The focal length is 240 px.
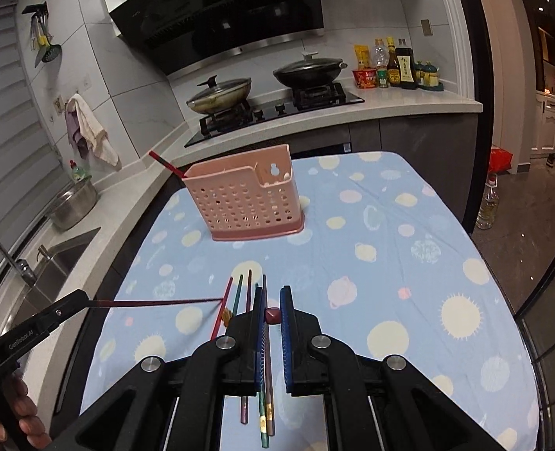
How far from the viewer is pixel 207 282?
0.392m

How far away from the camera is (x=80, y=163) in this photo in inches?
32.35

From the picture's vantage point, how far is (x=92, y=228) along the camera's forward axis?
0.606 m

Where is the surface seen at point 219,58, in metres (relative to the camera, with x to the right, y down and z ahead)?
(-0.305, -0.899, 1.044)

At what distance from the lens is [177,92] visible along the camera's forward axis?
1.204 meters

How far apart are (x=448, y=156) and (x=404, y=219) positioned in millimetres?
747

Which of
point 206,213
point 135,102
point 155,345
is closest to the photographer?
point 155,345

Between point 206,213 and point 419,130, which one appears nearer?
point 206,213

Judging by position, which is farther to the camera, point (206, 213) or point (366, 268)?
point (206, 213)

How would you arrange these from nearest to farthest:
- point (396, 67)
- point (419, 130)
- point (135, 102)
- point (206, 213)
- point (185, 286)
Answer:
point (185, 286) < point (206, 213) < point (419, 130) < point (135, 102) < point (396, 67)

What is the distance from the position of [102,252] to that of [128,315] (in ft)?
0.660

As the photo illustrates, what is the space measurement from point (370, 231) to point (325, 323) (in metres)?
0.181

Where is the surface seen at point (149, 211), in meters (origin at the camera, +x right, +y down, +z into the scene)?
(-0.398, -0.046, 0.683)

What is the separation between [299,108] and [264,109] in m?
0.198

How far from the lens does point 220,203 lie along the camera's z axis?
412 millimetres

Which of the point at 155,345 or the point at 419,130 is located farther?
the point at 419,130

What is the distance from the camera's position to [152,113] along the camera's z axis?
97.4cm

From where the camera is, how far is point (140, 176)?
839 millimetres

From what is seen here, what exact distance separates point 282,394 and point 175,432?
24.1 centimetres

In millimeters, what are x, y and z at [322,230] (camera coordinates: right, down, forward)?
(78, 9, 420)

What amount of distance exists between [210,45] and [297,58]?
1.535ft

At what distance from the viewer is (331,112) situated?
2.596ft

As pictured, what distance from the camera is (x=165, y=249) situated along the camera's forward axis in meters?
0.496
